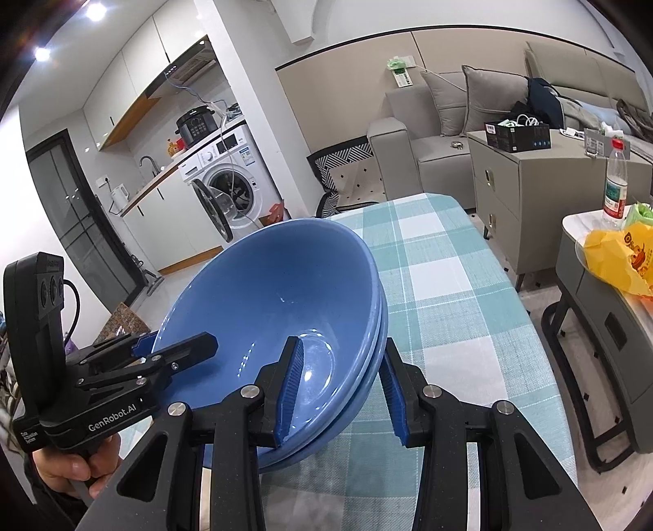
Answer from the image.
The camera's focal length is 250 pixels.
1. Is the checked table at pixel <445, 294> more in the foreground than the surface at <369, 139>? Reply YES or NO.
YES
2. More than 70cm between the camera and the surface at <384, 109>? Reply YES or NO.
YES
